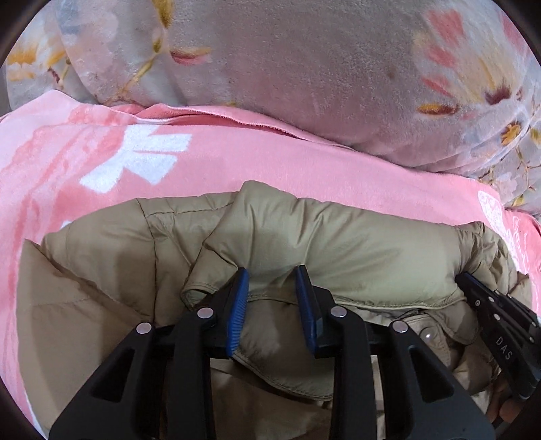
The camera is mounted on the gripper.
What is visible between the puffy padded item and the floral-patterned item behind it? A pink cloth with white patches is visible between them.
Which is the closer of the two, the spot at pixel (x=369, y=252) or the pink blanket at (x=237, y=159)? The spot at pixel (x=369, y=252).
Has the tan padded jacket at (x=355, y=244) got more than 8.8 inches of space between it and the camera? No.
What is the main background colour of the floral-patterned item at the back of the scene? The main background colour of the floral-patterned item is grey.
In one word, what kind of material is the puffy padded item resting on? Fabric
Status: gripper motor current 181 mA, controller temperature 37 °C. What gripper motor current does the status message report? The reported gripper motor current is 181 mA.
